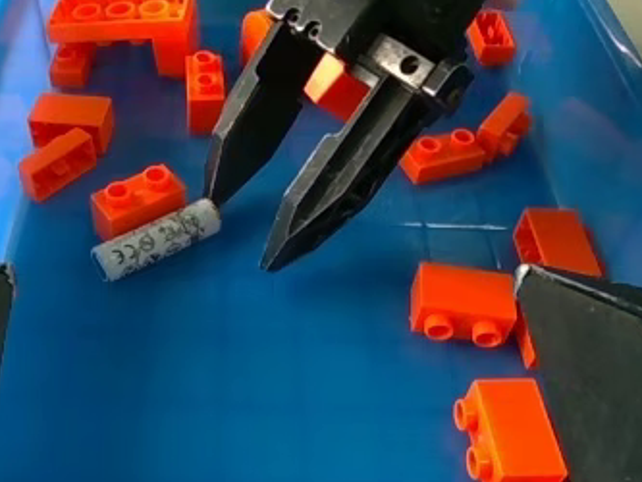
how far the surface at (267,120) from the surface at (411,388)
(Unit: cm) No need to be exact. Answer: 10 cm
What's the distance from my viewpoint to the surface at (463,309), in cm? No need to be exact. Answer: 24 cm
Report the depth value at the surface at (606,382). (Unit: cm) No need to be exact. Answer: 8 cm
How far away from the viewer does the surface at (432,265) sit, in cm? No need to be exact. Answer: 25 cm
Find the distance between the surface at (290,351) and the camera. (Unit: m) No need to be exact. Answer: 0.24 m
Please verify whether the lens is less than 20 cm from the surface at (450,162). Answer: Nope
